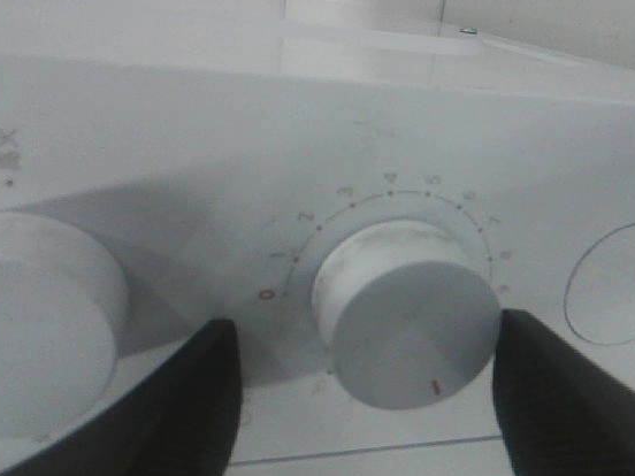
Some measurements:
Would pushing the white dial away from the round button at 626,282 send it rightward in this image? no
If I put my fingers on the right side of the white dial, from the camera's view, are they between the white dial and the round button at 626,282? yes
